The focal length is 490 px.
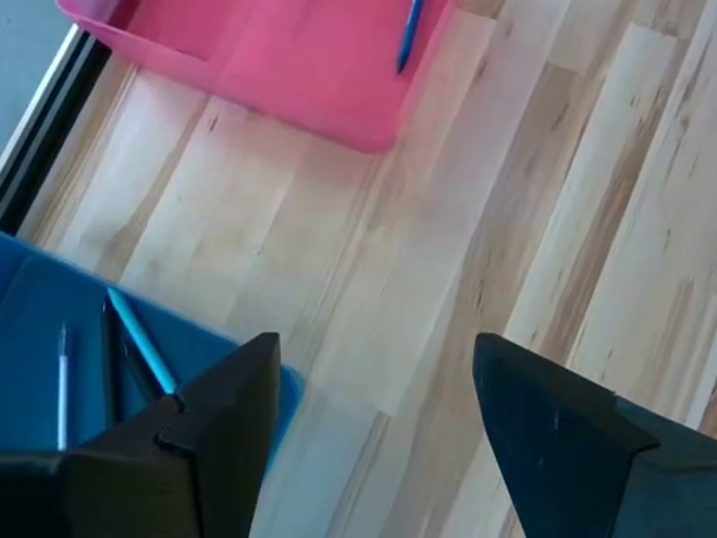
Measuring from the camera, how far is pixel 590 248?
336 millimetres

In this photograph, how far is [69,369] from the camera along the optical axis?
34.2 cm

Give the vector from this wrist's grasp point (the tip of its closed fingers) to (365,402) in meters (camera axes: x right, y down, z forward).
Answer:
(-0.002, 0.071, 0.219)

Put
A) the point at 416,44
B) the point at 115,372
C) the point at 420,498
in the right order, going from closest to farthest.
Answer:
the point at 420,498
the point at 115,372
the point at 416,44

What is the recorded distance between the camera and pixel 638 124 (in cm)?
34.9

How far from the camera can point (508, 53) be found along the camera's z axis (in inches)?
14.36

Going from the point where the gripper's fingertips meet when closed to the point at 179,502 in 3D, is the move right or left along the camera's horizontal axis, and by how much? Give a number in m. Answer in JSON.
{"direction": "left", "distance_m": 0.026}

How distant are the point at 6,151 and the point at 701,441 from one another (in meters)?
0.457

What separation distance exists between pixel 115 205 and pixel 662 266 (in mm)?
396

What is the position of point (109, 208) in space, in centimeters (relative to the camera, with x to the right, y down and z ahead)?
(-19.1, -4.7, 36.5)

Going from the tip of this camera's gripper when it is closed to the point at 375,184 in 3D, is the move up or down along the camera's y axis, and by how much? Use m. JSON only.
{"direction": "up", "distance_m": 0.082}

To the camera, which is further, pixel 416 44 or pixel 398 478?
pixel 416 44

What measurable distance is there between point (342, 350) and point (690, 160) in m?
0.276

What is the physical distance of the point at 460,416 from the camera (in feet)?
1.061

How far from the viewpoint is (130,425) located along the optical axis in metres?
0.064

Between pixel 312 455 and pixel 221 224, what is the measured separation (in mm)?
177

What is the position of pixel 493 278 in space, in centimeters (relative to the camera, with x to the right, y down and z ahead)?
(9.3, 0.7, 33.7)

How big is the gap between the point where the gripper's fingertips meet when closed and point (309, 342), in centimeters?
23.4

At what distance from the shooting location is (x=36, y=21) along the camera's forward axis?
4.797ft

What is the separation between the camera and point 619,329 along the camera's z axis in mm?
326

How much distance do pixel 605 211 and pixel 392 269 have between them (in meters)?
0.153

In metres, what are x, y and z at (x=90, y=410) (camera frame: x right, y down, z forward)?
(-0.192, 0.101, 0.337)

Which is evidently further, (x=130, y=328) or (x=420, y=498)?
(x=130, y=328)

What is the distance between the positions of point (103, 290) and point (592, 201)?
35.8cm

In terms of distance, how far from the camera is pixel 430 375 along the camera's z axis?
32.9cm

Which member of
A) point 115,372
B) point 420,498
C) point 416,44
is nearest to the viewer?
point 420,498

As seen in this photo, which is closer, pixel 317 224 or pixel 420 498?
pixel 420 498
